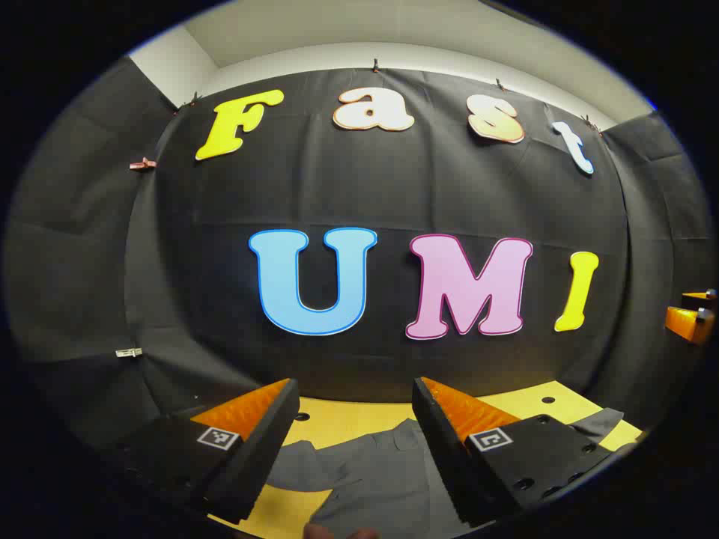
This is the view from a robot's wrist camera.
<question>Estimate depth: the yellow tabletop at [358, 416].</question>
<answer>approx. 24.9 in</answer>
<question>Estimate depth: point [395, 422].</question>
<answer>approx. 23.3 in</answer>
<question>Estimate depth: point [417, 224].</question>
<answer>approx. 22.9 in</answer>
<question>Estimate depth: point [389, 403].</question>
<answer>approx. 27.4 in</answer>
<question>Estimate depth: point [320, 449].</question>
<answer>approx. 17.8 in</answer>
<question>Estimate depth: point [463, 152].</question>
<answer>approx. 21.9 in</answer>
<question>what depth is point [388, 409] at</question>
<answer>approx. 26.3 in</answer>
